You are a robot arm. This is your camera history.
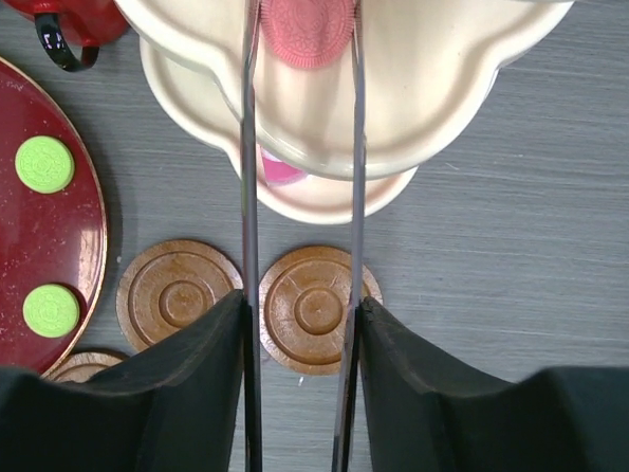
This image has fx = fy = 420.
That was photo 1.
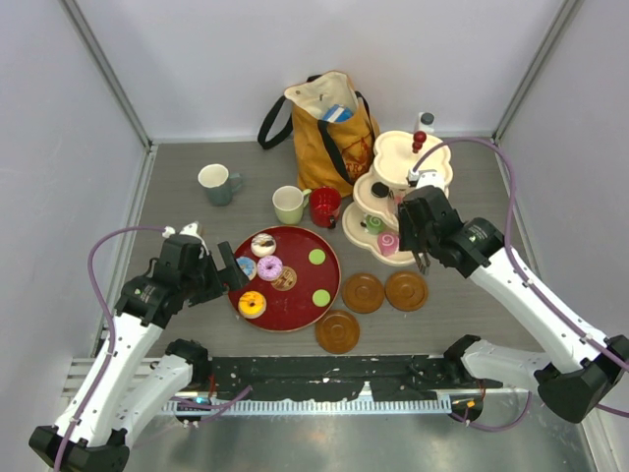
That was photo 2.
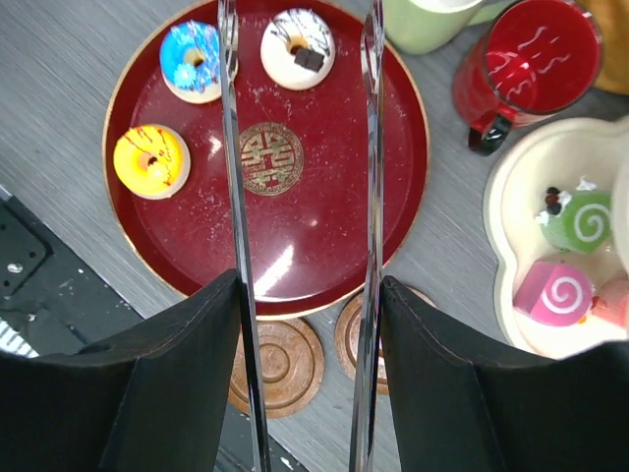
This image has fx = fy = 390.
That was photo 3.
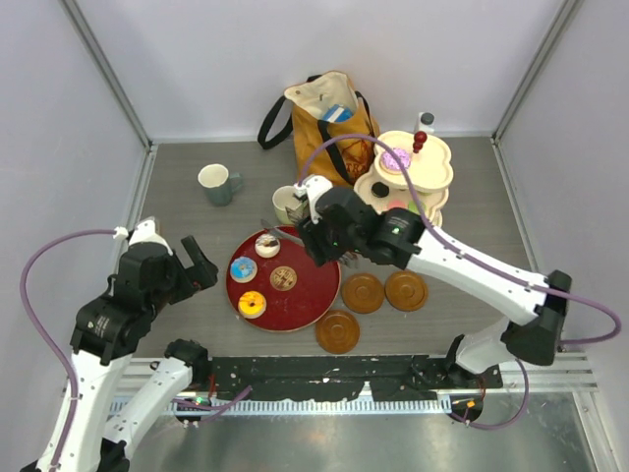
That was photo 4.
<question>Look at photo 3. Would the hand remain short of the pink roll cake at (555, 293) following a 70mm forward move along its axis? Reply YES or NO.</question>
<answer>YES</answer>
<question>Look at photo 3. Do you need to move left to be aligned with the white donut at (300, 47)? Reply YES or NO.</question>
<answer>YES</answer>
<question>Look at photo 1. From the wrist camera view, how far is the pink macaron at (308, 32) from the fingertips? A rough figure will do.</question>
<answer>The fingertips are 135mm from the pink macaron at (308, 32).</answer>
